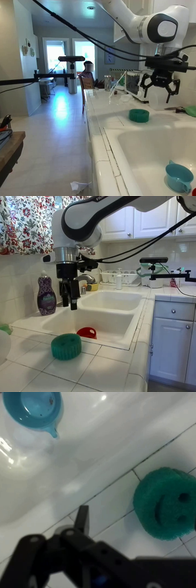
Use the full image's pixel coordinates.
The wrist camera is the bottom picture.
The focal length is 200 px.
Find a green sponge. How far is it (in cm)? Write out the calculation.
Position in the image: (171, 504)
Endpoints: (147, 533), (189, 474)
Span in the image = √((189 - 147)² + (533 - 474)²) = 72 px
Actual span ≈ 9.3 cm
Depth = focal length × actual span / span in the image = 200 × 9.3 / 72 = 25.8 cm
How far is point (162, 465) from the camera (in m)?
0.278
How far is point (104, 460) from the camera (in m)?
0.266
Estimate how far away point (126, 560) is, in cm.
8.6
